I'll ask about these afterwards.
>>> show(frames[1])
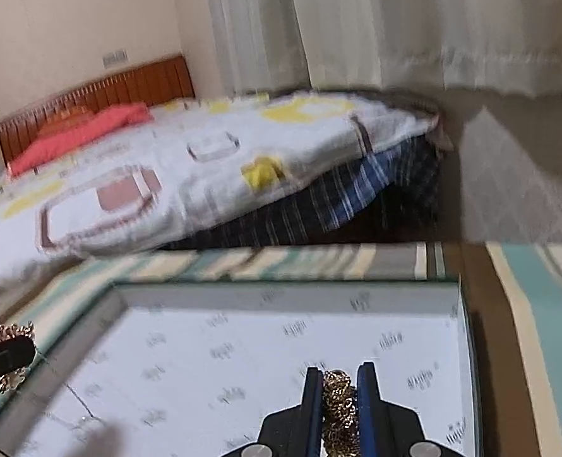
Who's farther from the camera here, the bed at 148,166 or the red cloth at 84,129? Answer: The red cloth
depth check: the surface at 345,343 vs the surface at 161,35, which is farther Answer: The surface at 161,35
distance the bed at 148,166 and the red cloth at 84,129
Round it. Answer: 151 centimeters
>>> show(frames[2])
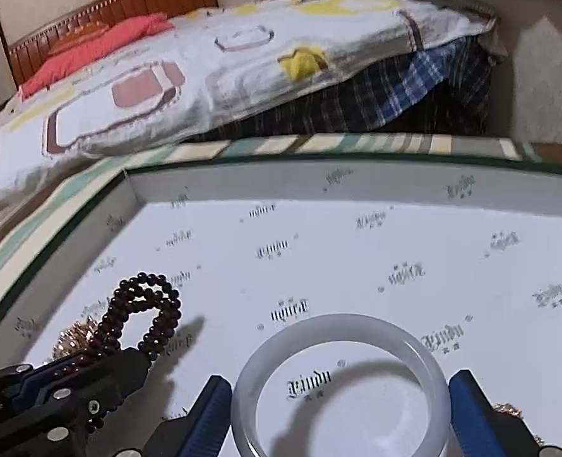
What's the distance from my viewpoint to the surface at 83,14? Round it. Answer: 200 centimeters
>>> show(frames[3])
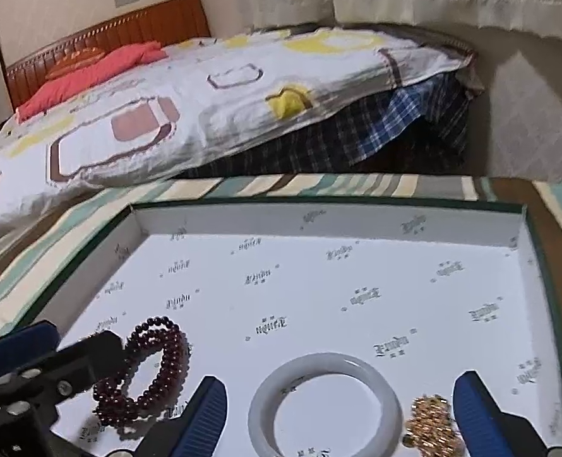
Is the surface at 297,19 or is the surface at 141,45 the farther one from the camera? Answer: The surface at 141,45
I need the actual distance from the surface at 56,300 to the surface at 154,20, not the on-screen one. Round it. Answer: 261 centimeters
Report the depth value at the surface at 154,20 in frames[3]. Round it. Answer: 228 centimeters
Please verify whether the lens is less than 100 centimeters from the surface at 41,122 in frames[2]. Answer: Yes
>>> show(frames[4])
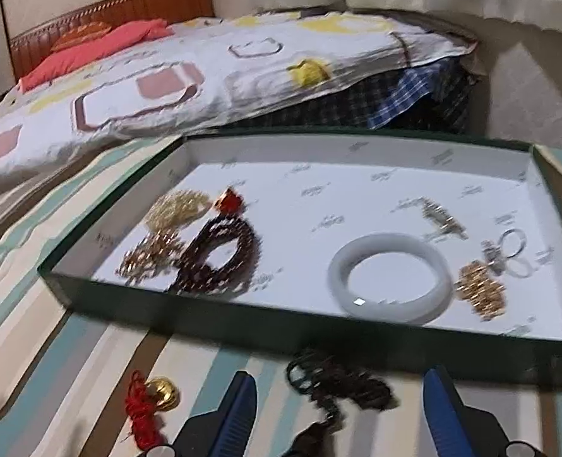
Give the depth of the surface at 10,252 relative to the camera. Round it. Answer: 34 centimeters
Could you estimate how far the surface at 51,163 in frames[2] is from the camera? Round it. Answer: 52 centimeters
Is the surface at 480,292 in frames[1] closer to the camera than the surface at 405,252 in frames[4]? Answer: No
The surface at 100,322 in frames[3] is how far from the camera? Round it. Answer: 27 centimeters
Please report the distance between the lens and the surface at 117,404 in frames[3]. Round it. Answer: 18 centimeters
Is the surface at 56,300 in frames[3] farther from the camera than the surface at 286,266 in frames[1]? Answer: No
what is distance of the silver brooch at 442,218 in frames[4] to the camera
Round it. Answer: 26 centimeters
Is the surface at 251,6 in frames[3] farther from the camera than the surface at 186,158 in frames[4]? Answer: Yes
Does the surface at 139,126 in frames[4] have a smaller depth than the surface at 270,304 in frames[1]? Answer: No
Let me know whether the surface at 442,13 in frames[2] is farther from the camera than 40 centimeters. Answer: Yes
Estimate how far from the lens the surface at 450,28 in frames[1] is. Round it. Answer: 71 centimeters
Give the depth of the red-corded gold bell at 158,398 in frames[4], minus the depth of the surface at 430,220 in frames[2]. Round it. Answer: -4 centimeters
